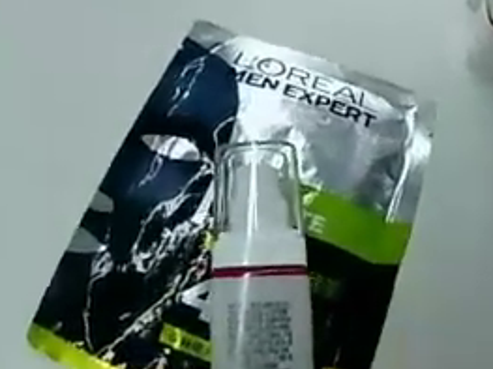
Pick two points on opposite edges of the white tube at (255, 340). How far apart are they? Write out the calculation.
Real size ≈ 2.7 cm
Endpoints: (212, 340), (312, 340)
Apparent size = 312 − 212 = 100 px
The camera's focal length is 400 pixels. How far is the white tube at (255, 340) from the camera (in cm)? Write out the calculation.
Distance from the camera = focal length × real size / apparent size = 400 × 2.7 / 100 = 10.8 cm
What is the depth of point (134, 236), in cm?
14.1
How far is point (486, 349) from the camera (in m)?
0.126
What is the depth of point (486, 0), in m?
0.146
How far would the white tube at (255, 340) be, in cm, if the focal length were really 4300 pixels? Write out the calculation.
Distance from the camera = focal length × real size / apparent size = 4300 × 2.7 / 100 = 116.1 cm
